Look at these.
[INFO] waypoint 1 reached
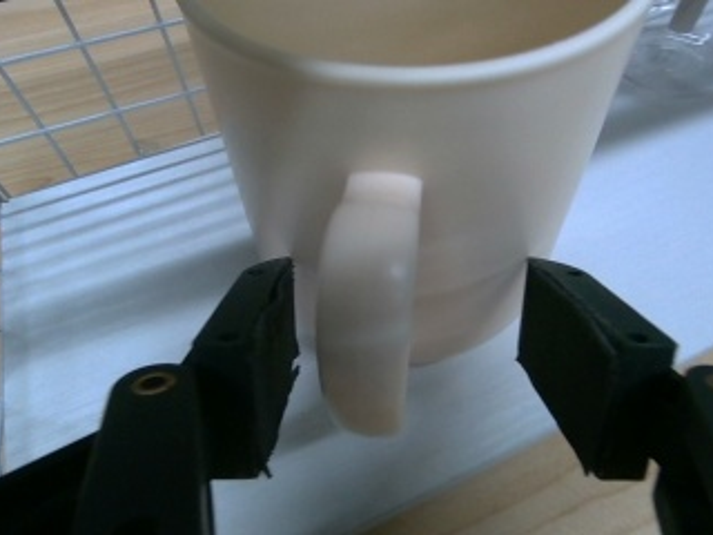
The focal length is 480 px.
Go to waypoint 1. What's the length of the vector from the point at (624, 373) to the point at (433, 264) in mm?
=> Close to 43 mm.
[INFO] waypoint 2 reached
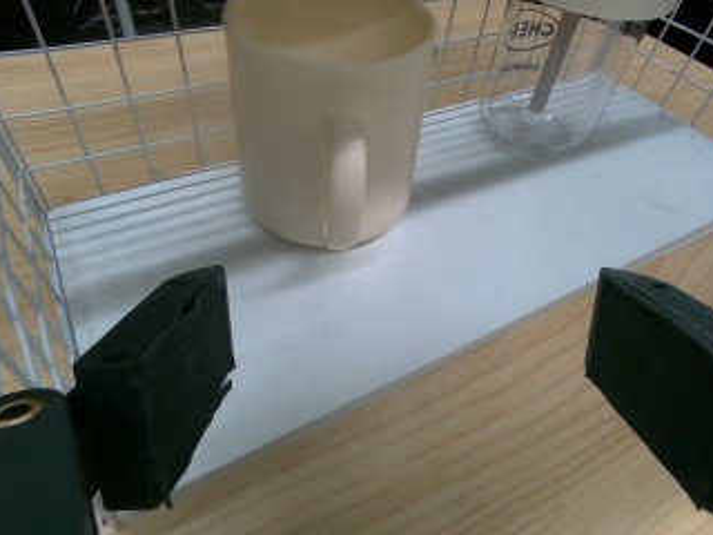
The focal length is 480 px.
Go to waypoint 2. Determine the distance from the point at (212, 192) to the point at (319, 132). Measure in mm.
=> Estimated: 91 mm.
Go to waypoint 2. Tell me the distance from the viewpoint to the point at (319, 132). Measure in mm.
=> I'd estimate 173 mm.
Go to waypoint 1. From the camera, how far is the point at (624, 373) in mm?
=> 66 mm.
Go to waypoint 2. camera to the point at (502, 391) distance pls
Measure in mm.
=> Close to 205 mm.
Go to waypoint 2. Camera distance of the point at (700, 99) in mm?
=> It's about 394 mm away.
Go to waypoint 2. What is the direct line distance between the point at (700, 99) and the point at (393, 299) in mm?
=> 361 mm or so.
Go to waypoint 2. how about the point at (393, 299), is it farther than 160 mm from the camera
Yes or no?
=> Yes
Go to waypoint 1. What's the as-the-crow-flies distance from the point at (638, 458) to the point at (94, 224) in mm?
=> About 169 mm.
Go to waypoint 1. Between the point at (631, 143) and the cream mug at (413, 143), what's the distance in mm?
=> My estimate is 143 mm.
